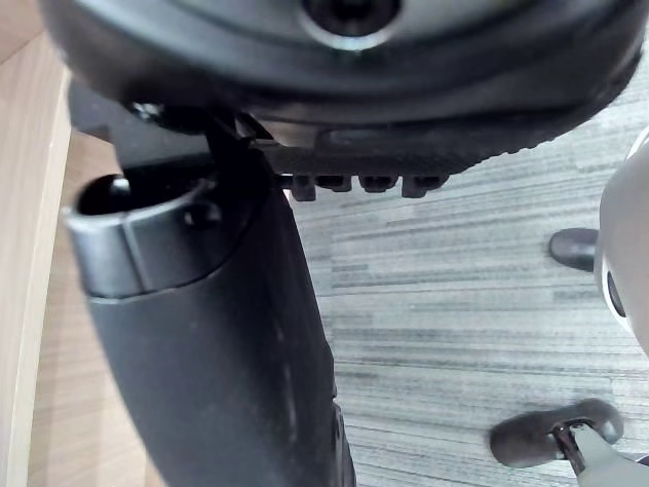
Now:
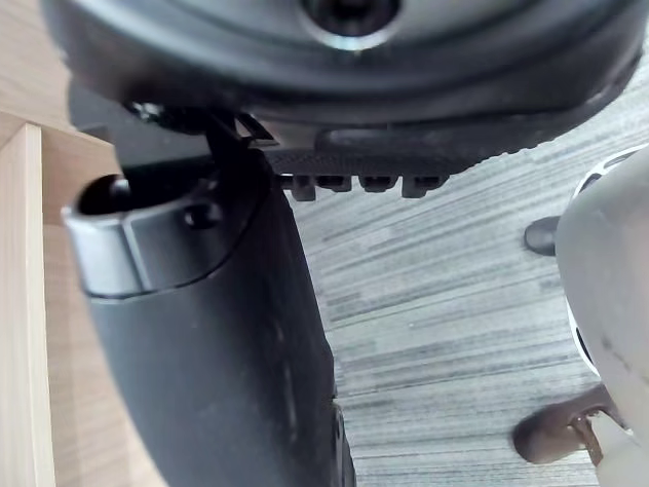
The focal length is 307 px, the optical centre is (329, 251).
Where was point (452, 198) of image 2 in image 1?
[483, 190]
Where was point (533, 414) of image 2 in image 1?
[515, 418]
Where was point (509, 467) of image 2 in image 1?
[479, 464]
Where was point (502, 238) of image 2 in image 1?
[526, 240]
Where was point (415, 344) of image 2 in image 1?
[412, 327]
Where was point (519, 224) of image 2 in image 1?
[546, 229]
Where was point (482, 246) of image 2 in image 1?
[504, 243]
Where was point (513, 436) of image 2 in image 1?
[491, 434]
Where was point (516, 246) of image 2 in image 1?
[538, 250]
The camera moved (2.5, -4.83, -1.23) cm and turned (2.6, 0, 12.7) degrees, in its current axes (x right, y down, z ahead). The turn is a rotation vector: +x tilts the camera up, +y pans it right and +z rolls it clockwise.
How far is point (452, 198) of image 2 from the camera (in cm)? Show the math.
Same point in image 1: (483, 190)
Lens distortion: small
Without the rotation = (483, 190) rotated by (-2.6, 0, -12.7) degrees = (466, 172)
Parallax in y = 172 - 198 = -26 px
Pixels from centre = 172 - 251 = -79 px
Depth = (focal length * move down - pixels from centre * move ahead) / parallax = (307 * (-4.83) - (-79) * (-1.23)) / (-26) = (-1482.81 - 97.17) / (-26) = -1579.98 / (-26) = 60.8 cm
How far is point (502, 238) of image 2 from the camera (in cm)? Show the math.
Same point in image 1: (526, 240)
Lens distortion: small
Without the rotation = (526, 240) rotated by (-2.6, 0, -12.7) degrees = (520, 211)
Parallax in y = 211 - 238 = -27 px
Pixels from centre = 211 - 251 = -40 px
Depth = (focal length * move down - pixels from centre * move ahead) / parallax = (307 * (-4.83) - (-40) * (-1.23)) / (-27) = (-1482.81 - 49.2) / (-27) = -1532.01 / (-27) = 56.7 cm
